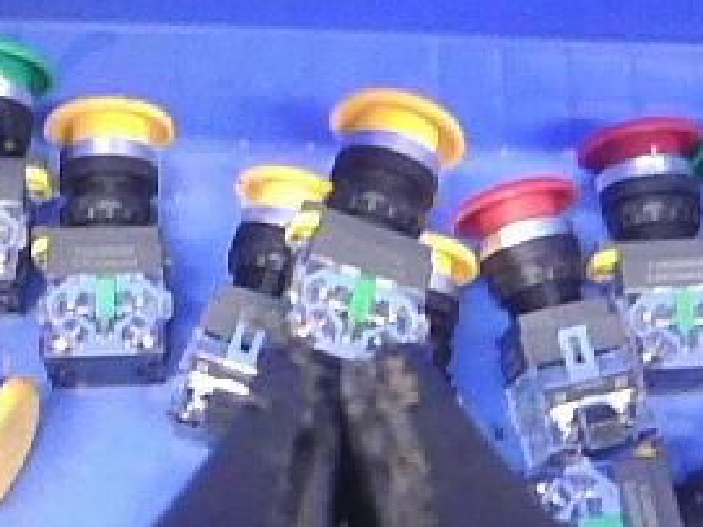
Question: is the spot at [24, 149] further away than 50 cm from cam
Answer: No.

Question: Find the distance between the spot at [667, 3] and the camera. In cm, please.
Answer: 40.8 cm.

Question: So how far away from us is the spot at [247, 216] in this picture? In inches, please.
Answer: 14.3 in.

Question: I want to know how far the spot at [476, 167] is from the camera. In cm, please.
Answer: 40.7 cm.

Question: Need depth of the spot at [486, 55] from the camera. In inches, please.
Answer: 16.7 in.

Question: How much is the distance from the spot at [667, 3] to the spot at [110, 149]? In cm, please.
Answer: 18.4 cm.

